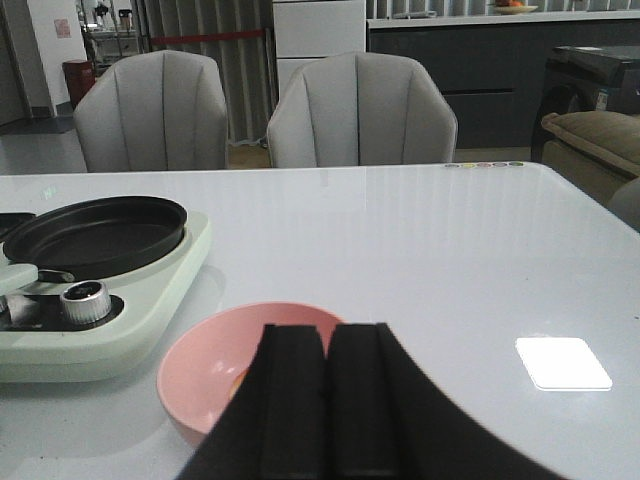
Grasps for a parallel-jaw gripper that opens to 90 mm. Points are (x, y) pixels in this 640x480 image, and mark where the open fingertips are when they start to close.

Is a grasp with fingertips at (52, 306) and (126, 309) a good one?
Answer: Yes

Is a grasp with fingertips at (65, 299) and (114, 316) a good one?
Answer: Yes

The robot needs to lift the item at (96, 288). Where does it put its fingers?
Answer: [[47, 319], [126, 297]]

